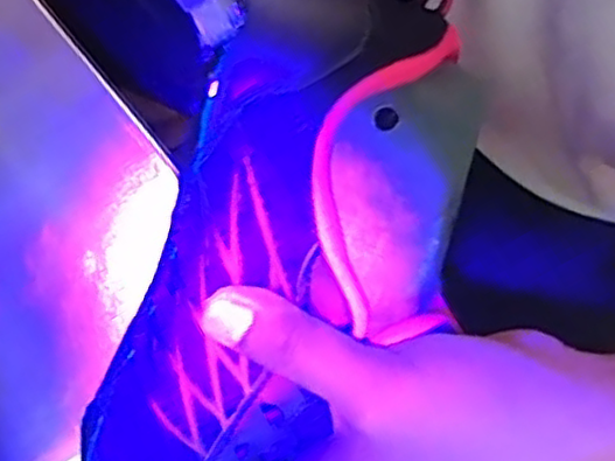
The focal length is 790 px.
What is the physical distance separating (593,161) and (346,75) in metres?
0.18

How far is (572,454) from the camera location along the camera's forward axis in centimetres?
24.9

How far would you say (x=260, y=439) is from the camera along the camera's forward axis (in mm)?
278

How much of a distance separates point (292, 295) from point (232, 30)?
0.295 ft

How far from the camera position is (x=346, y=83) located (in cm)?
25.1

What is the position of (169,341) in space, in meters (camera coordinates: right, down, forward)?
(-0.048, 0.039, 0.272)

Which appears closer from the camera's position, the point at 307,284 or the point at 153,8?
the point at 307,284

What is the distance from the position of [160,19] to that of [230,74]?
400 millimetres

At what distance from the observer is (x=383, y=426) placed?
24.7 centimetres

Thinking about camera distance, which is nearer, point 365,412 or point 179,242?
point 365,412

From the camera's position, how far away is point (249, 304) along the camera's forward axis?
253mm

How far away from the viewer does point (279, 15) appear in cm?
26.3

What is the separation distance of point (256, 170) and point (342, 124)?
3.2 cm

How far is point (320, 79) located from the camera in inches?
9.90

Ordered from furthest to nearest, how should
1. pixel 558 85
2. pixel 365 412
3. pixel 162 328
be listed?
pixel 558 85 > pixel 162 328 > pixel 365 412

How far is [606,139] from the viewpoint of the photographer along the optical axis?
368 mm

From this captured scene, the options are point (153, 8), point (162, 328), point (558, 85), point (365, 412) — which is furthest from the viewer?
point (153, 8)

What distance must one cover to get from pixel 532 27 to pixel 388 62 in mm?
144

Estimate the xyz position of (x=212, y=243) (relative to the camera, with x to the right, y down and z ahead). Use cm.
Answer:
(-3.2, 0.4, 26.5)

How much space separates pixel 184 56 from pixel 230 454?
17.24 inches

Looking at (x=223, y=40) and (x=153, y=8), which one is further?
(x=153, y=8)

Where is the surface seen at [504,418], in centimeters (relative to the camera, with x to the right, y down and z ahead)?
(5.9, 5.7, 24.7)

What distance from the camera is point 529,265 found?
0.53 m
